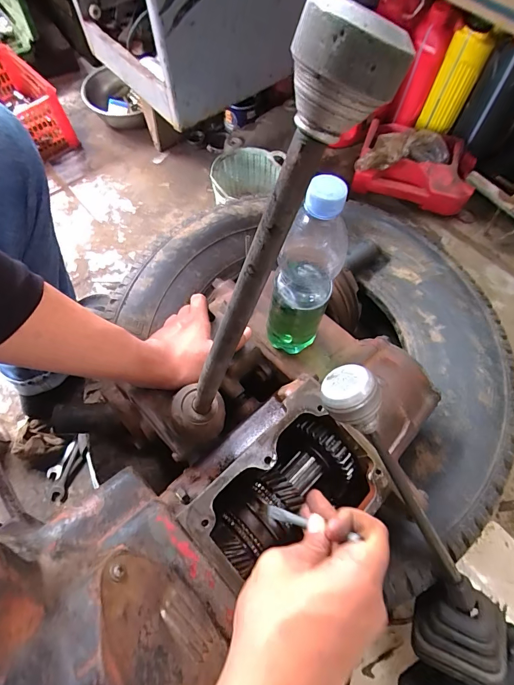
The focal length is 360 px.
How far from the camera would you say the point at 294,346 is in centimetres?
46.9

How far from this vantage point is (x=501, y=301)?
773mm

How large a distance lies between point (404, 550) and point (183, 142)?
1.040 m

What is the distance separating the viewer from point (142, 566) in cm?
30.7

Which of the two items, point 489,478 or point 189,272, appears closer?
point 489,478

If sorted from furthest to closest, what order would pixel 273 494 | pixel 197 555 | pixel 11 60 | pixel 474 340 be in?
pixel 11 60
pixel 474 340
pixel 273 494
pixel 197 555

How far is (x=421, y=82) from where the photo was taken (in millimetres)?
788

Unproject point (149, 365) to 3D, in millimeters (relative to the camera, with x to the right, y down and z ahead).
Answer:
(-108, 23, 367)

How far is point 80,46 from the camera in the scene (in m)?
1.049

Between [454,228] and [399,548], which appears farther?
[454,228]

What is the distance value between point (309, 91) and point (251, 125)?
92.3cm

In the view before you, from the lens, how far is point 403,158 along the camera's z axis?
777 millimetres

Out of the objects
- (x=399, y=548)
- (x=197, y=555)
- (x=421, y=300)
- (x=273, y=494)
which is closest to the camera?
(x=197, y=555)

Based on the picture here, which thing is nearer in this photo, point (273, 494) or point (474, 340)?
point (273, 494)

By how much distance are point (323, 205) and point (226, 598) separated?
1.154 ft

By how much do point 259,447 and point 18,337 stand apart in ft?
0.795

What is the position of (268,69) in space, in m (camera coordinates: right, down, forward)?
(0.024, -0.581, 0.775)

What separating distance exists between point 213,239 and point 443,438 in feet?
1.652

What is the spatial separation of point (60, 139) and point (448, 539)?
3.902 ft

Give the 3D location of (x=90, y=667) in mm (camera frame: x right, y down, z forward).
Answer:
(-108, 211, 238)

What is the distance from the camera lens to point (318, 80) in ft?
0.380

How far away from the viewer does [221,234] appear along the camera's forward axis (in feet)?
2.263

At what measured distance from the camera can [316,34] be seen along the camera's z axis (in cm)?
10.6
